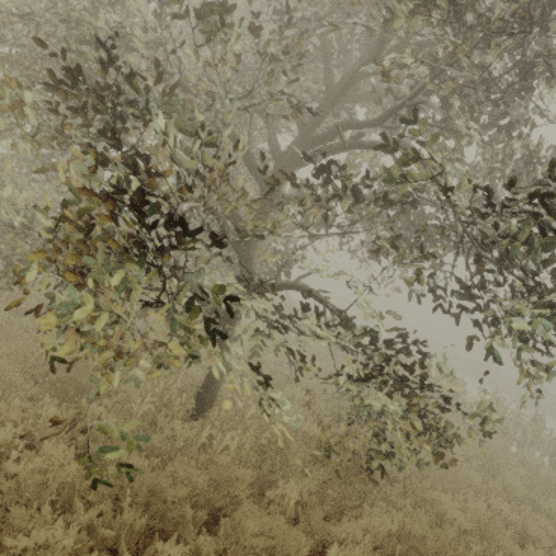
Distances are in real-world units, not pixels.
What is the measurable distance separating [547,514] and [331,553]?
7.20 m

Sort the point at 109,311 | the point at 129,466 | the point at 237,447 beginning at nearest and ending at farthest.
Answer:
the point at 109,311 < the point at 129,466 < the point at 237,447

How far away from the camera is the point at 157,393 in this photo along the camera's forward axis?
730 cm

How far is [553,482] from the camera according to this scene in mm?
12839

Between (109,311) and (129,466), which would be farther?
(129,466)

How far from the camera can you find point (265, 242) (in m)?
8.01

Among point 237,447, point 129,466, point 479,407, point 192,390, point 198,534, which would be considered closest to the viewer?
point 129,466

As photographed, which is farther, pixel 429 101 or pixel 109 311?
pixel 429 101

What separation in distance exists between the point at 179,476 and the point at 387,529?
2789 mm

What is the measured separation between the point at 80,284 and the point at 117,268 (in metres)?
0.60

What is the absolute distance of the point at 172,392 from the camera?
7.62 metres

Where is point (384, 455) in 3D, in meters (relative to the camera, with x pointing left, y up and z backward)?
(-1.55, -2.55, -6.60)

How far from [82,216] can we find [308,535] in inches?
158

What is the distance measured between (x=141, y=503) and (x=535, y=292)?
422 cm

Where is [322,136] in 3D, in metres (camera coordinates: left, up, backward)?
(-0.71, 2.04, -7.26)

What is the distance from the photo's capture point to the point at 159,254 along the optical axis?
11.6ft

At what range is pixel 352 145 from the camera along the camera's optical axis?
6901 millimetres

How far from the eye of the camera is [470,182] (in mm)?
4063

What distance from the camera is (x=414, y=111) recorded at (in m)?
3.79

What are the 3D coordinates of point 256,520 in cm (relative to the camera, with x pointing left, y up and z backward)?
(21, -257, -498)

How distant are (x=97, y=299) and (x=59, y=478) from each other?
2.37 meters

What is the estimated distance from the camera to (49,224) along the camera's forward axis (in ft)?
14.0
